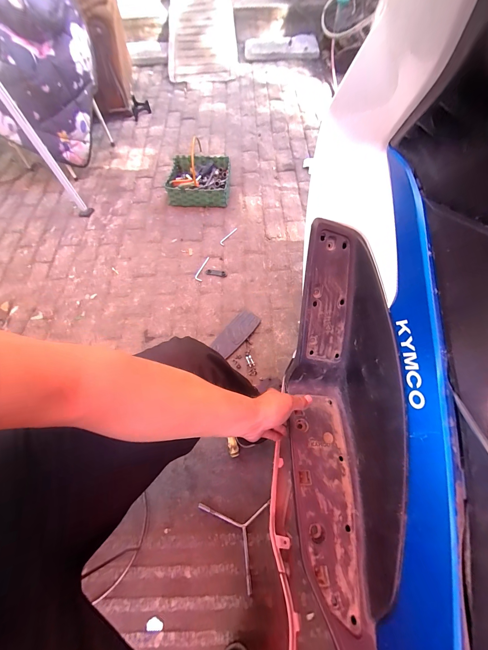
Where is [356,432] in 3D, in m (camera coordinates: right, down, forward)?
(0.213, 0.203, 0.458)

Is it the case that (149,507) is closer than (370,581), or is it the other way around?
(370,581)

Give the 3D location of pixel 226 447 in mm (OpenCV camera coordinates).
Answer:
(-57, 395, 778)

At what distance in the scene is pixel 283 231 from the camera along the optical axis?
4.011 feet

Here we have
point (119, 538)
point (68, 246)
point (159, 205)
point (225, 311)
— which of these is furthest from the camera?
point (159, 205)

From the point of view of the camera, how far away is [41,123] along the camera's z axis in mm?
1157

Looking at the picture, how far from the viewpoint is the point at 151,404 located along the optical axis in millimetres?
294

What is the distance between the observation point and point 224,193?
1226mm

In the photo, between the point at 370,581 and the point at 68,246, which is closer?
the point at 370,581

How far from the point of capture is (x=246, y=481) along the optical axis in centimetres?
74.6

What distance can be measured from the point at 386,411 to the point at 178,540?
2.271ft

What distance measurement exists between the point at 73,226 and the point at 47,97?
1.804 feet

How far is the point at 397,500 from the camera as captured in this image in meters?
0.344

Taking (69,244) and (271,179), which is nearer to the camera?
(69,244)

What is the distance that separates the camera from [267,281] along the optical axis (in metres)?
1.096

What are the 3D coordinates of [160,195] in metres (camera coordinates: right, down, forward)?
(-0.478, -0.748, 1.389)

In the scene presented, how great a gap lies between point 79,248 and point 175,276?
544 mm

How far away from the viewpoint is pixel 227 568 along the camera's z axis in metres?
0.651

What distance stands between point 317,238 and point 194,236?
941mm

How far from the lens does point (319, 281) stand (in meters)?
0.433

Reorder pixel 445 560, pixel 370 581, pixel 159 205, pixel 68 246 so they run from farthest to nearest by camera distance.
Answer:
pixel 159 205
pixel 68 246
pixel 370 581
pixel 445 560

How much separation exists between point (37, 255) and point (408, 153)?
1524 millimetres

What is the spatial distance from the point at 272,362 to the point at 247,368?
0.318 ft
